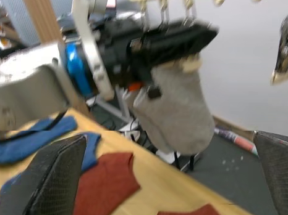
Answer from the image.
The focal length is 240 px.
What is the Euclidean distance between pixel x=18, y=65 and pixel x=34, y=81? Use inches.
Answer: ~0.9 inches.
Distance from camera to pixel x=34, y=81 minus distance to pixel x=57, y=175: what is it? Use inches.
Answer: ~5.1 inches.
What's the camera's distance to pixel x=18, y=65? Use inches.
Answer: ~8.2 inches.
